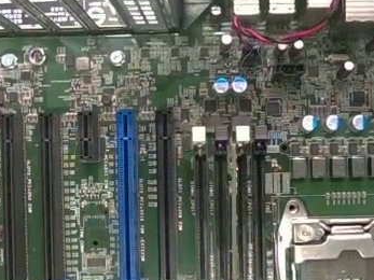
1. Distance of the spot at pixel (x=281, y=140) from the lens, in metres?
Somewhere near 0.226 m.
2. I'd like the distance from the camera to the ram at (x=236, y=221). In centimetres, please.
Roughly 22.3 cm from the viewpoint.
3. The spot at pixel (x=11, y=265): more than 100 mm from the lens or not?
yes
